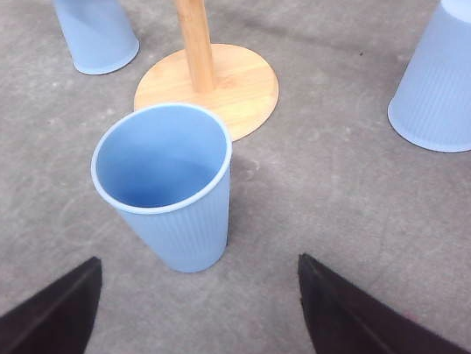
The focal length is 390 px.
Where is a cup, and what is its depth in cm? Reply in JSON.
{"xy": [160, 164], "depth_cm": 28.5}
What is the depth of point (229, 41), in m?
0.471
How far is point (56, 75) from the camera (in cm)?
48.2
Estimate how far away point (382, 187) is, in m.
0.317
